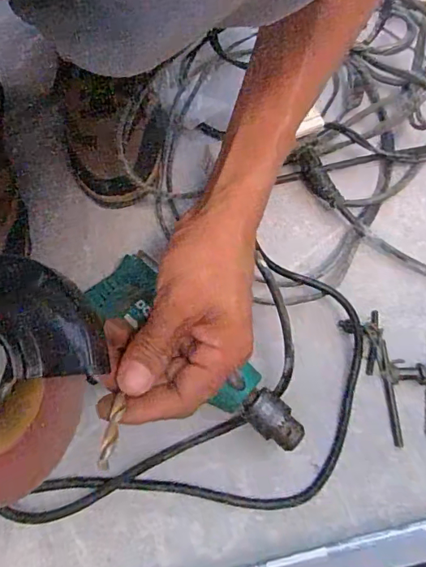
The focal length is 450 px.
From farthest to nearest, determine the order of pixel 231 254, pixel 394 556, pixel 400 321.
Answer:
pixel 400 321 > pixel 394 556 > pixel 231 254

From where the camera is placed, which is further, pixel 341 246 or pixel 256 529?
pixel 341 246

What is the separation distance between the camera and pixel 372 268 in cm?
42.4

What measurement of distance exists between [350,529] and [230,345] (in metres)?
0.21

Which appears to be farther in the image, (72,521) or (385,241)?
(385,241)

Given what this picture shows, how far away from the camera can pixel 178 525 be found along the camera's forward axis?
365mm

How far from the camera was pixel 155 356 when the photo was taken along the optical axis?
0.24m

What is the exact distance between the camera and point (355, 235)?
428 mm

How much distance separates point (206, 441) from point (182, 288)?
0.19 m

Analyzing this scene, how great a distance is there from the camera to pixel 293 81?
0.26m

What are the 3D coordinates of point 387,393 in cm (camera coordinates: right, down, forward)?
(13.6, 8.3, 39.8)

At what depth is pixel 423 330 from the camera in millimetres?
414

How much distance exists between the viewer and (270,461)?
0.38 meters

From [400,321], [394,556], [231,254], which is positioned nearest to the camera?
[231,254]

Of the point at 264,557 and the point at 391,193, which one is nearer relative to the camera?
the point at 264,557

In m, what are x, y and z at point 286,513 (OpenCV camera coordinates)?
(0.051, 0.164, 0.371)

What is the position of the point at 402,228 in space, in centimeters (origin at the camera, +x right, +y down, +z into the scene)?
(17.6, -5.5, 44.6)

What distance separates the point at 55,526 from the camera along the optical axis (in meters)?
0.36

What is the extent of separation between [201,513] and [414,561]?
143 millimetres

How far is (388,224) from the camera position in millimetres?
446

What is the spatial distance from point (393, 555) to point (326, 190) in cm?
27.8

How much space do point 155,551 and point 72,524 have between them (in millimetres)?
64

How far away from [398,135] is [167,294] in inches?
13.77
